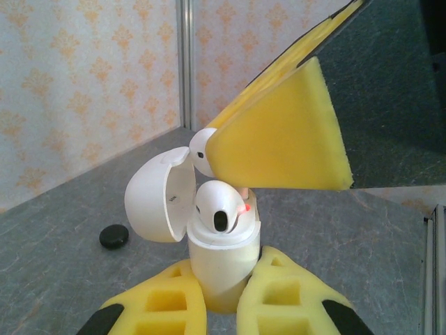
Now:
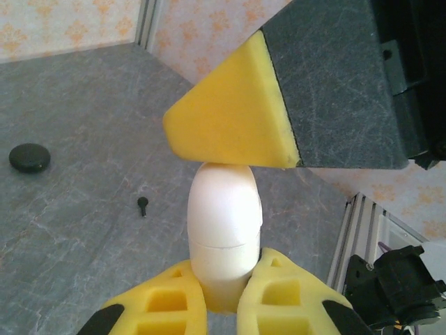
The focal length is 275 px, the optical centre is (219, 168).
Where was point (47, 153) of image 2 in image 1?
[125, 230]
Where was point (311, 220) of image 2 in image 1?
[385, 244]
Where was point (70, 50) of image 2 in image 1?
[133, 147]
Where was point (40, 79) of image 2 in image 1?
[114, 174]
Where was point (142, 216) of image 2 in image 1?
hidden
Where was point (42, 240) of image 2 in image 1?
hidden
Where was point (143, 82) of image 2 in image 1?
hidden
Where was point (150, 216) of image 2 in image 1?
hidden
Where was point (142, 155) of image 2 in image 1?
hidden
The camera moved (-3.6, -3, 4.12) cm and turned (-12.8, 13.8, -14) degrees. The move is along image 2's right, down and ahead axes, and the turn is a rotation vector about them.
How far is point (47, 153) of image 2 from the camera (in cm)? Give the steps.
In image 1: (125, 230)
Lens distortion: small
Without the rotation = (125, 230) rotated by (12.8, -13.8, 14) degrees = (39, 136)
Shift in y = 136 - 153 = -17 px
Pixels from centre = 136 - 168 = -32 px
Depth = (focal length × move down - pixels from centre × move ahead) / shift = (275 × (-3) - (-32) × 4.12) / (-17) = (-825 - (-131.84)) / (-17) = -693.16 / (-17) = 40.8 cm
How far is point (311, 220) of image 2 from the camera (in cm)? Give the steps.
In image 1: (385, 244)
Lens distortion: small
Without the rotation = (385, 244) rotated by (12.8, -13.8, 14) degrees = (288, 202)
Shift in x = 288 - 311 = -23 px
Pixels from centre = 288 - 219 = 69 px
Depth = (focal length × move right - pixels from centre × move ahead) / shift = (275 × (-3.6) - 69 × 4.12) / (-23) = (-990 - 284.28) / (-23) = -1274.28 / (-23) = 55.4 cm
